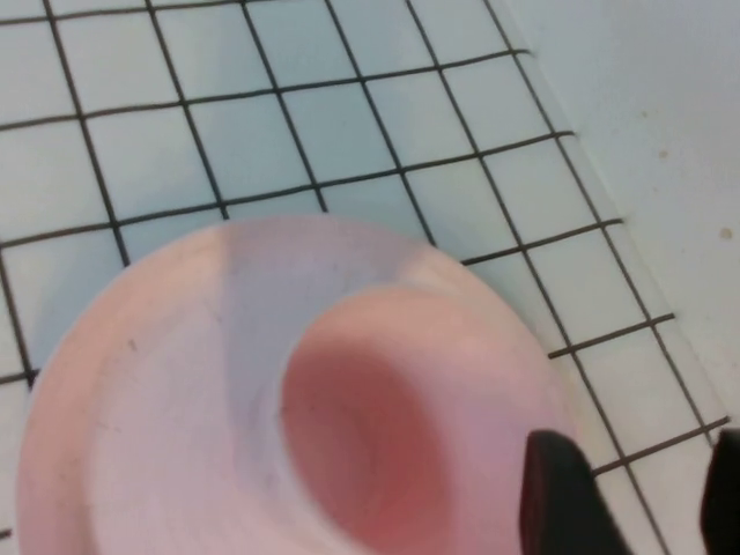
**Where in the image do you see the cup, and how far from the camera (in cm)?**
(370,439), 25.3 centimeters

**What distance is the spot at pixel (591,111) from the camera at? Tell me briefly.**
The depth of the spot at pixel (591,111) is 32.1 centimeters.

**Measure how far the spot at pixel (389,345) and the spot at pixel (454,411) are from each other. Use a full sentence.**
The Euclidean distance from the spot at pixel (389,345) to the spot at pixel (454,411) measures 3.5 centimeters.

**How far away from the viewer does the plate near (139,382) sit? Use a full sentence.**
In this image, the depth of the plate near (139,382) is roughly 24.0 centimeters.

